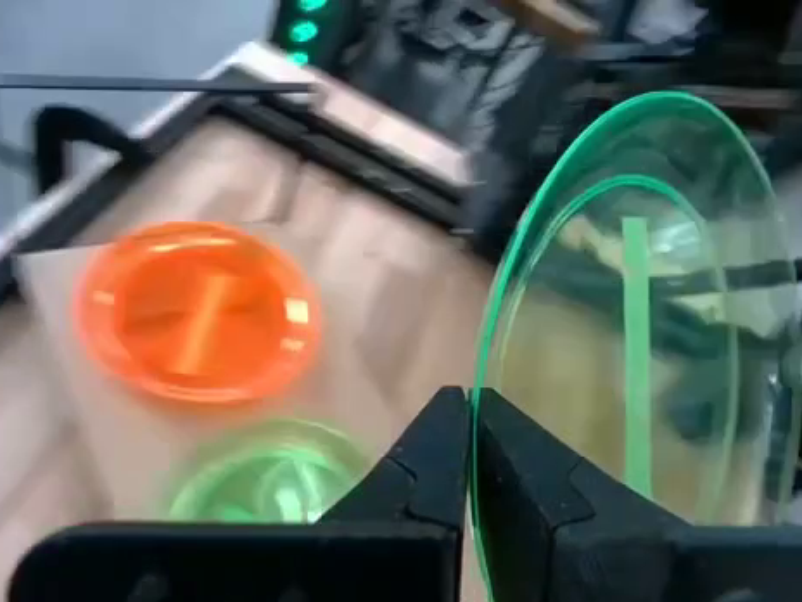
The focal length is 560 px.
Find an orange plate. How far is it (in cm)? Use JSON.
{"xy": [197, 301], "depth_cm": 40.9}
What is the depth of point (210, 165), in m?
0.57
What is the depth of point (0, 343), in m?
0.38
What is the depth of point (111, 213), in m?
0.48
